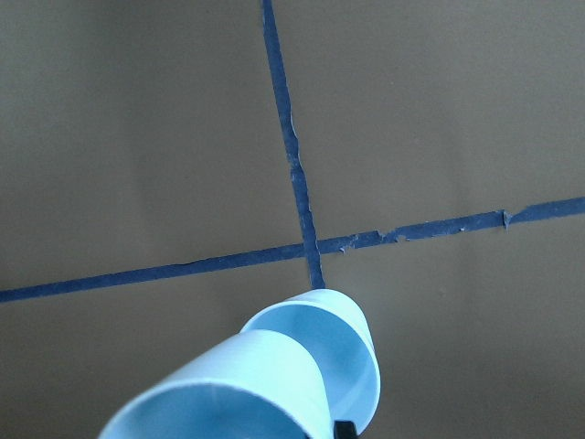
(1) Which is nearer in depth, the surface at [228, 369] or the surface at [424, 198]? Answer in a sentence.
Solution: That would be the surface at [228, 369].
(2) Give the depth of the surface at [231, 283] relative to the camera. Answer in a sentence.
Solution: The surface at [231, 283] sits about 30.6cm away.
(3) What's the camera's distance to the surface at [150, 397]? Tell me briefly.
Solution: Roughly 15.1cm from the viewpoint.
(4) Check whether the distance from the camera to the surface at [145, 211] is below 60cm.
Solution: yes
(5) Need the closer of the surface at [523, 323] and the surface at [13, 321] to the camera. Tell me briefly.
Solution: The surface at [523, 323], by the look of it.
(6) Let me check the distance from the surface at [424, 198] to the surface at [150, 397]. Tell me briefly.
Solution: Close to 19.8cm.
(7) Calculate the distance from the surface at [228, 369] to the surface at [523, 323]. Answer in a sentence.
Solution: They're about 20.7cm apart.
